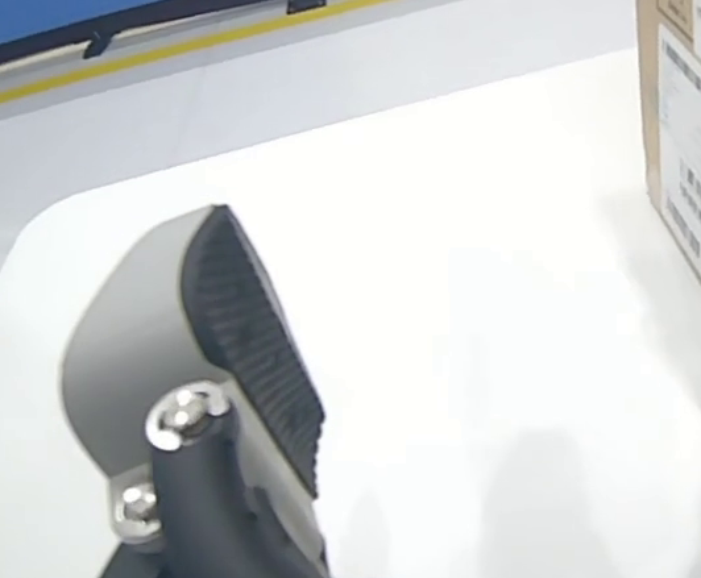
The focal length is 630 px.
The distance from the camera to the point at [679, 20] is 17.2 cm.
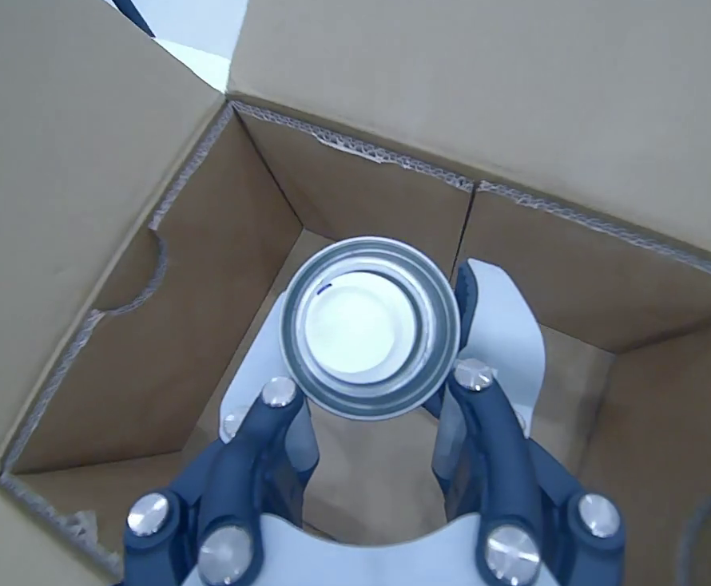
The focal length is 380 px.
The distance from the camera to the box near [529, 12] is 15.7 cm.
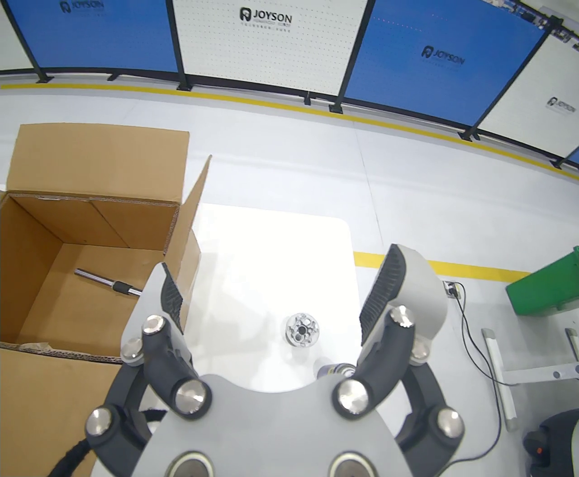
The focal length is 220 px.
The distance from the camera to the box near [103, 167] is 32.6 cm.
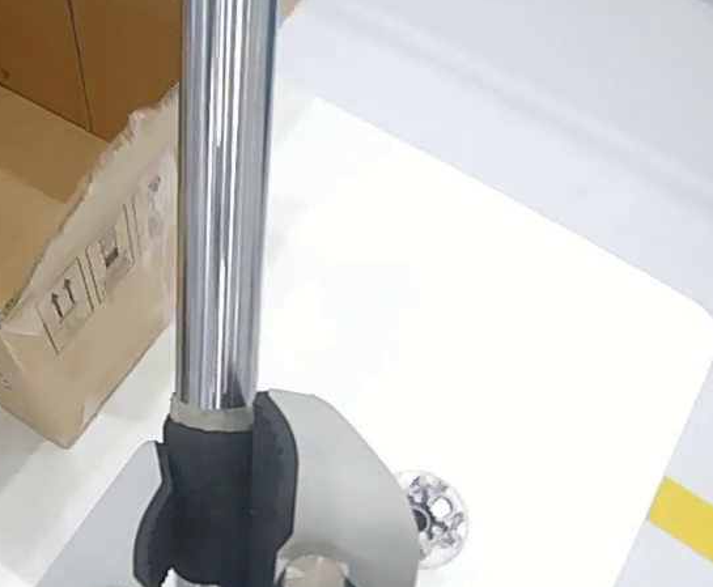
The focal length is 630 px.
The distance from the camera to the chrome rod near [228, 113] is 11.2 cm.
